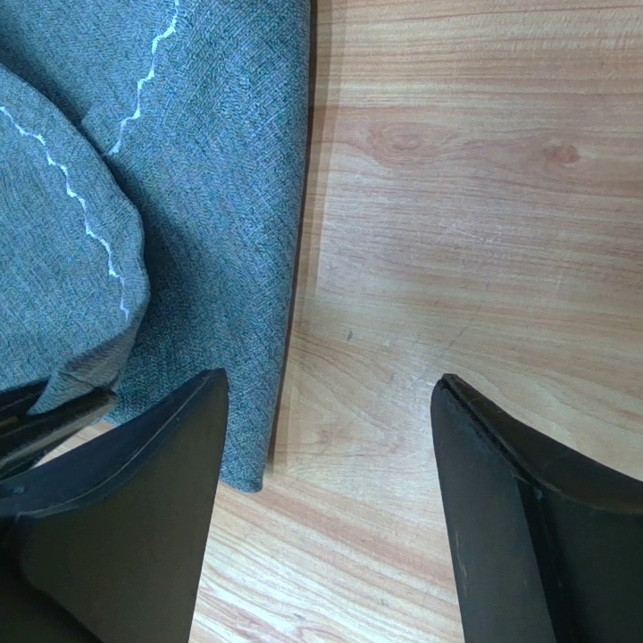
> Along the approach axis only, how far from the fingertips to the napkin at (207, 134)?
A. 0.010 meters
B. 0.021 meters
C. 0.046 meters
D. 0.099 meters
D
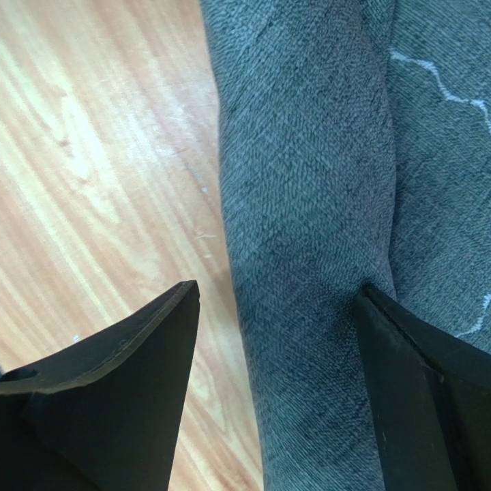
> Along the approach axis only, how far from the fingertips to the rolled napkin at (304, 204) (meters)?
0.008 meters
